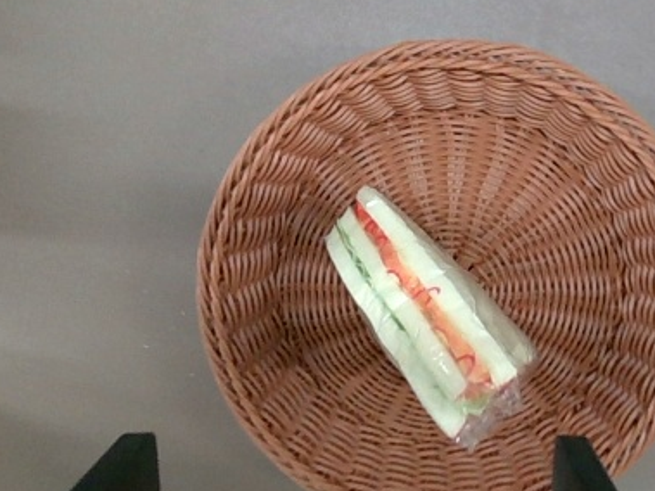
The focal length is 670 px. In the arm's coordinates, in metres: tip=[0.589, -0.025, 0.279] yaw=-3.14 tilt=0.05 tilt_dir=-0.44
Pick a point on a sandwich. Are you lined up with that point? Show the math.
Sandwich: pixel (422, 313)
Where the gripper would land: (402, 276)
Error right in the image ≈ 0.010 m
Error up in the image ≈ -0.016 m
Image right, in the arm's axes = (cos(yaw), sin(yaw)) = (cos(-3.14), sin(-3.14)) = (-1.000, -0.002)
Image up, in the arm's axes = (-sin(yaw), cos(yaw)) = (0.002, -1.000)
Move = error right · image right + error up · image up = 0.010 · (-1.000, -0.002) + (-0.016) · (0.002, -1.000) = (-0.010, 0.016) m
New position = tip + move = (0.589, -0.025) + (-0.010, 0.016) = (0.579, -0.009) m
Length of the move = √((-0.010)² + 0.016²) = 0.019 m
Lined up (within 0.02 m)? 0.019 < 0.02, so yes
